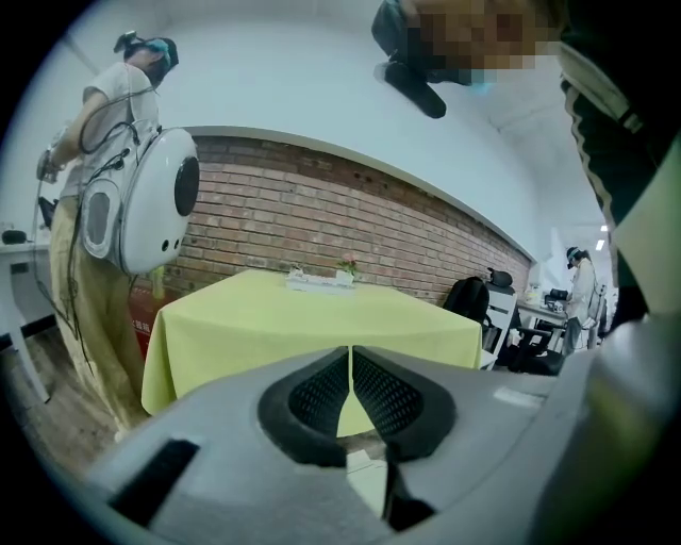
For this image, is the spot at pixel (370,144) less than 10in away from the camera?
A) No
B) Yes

A

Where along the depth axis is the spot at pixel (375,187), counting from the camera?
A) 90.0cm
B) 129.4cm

A

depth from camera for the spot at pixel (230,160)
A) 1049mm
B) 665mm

B

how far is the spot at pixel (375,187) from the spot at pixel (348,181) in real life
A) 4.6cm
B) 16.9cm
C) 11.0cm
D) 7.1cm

B

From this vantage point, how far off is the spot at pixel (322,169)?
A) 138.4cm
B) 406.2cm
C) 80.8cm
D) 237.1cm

C

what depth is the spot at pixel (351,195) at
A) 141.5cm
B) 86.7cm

B

